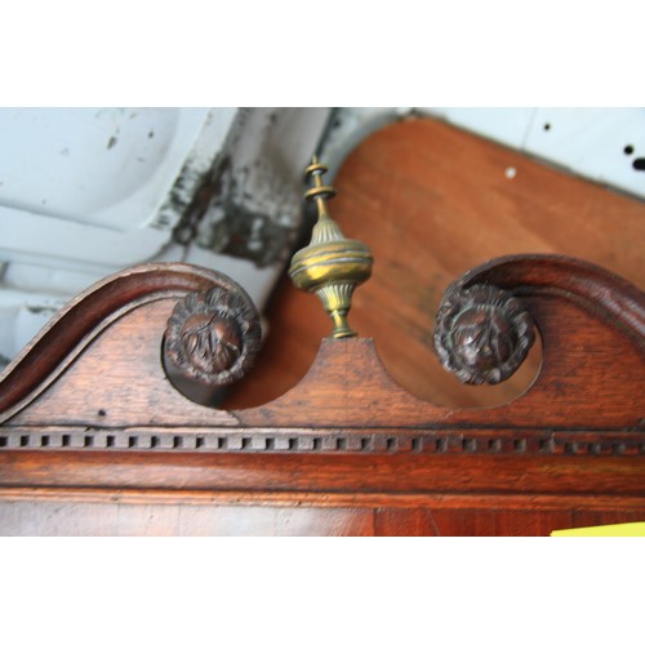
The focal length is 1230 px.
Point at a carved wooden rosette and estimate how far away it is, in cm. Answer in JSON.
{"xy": [210, 341], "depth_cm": 63.1}
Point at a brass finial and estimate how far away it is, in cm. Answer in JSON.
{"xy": [330, 258], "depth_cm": 65.9}
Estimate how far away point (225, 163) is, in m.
0.873
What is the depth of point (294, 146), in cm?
91.7
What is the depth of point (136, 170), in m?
0.828
